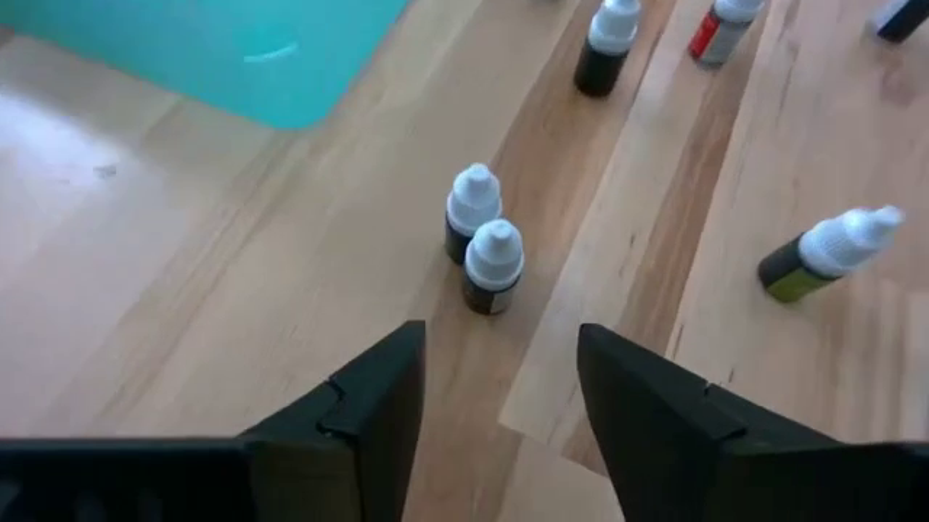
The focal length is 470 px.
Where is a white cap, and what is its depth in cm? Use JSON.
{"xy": [846, 238], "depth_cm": 14.1}
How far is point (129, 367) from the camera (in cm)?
16.1
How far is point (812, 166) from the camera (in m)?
0.202
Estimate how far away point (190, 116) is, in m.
0.202
